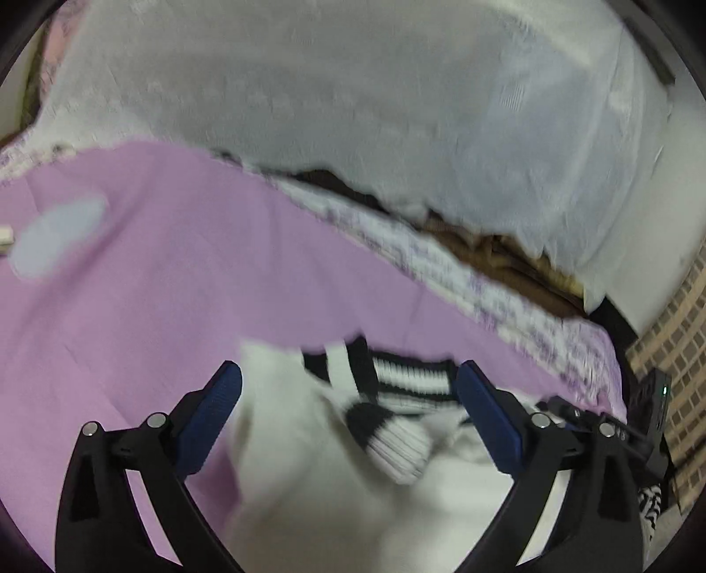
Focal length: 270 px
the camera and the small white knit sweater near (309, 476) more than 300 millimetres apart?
no
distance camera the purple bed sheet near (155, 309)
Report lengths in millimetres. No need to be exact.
approx. 191 millimetres
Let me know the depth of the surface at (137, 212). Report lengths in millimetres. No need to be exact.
approx. 262 millimetres
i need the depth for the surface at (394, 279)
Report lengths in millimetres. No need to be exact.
approx. 388 millimetres
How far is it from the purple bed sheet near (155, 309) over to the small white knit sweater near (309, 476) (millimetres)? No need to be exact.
approx. 182 millimetres
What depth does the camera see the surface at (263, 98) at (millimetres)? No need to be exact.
approx. 437 millimetres
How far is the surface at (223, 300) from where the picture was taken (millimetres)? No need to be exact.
approx. 240 millimetres
